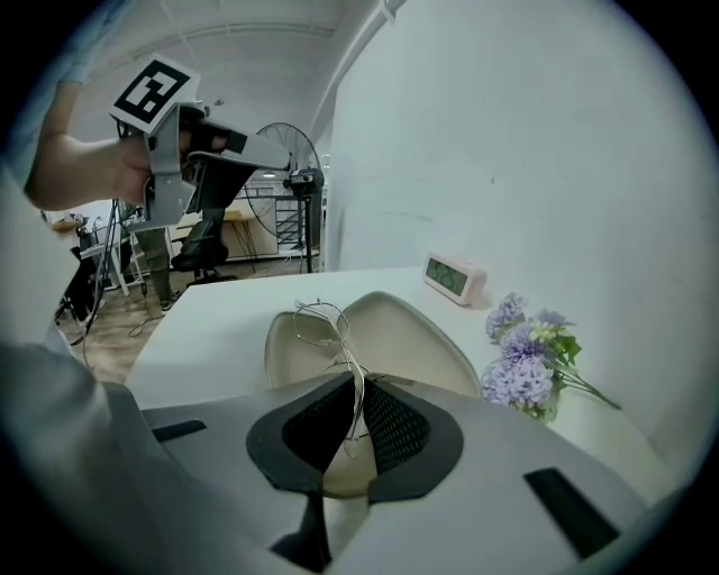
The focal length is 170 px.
<question>Depth comparison between point (x=262, y=357) and point (x=484, y=243): which is farther?</question>
<answer>Point (x=484, y=243).</answer>
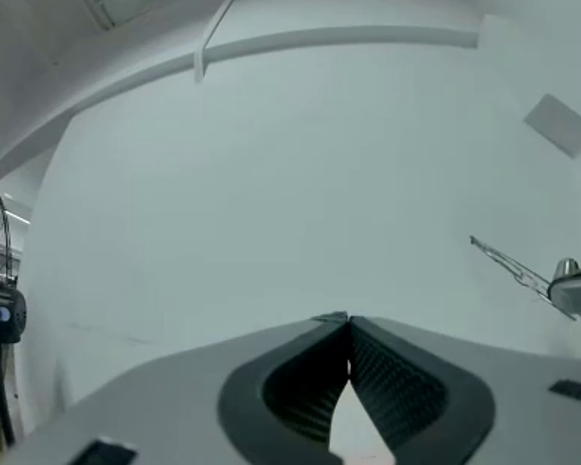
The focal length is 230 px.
<question>Depth comparison between point (x=289, y=115) and point (x=249, y=253): which is farther?</question>
<answer>Point (x=289, y=115).</answer>
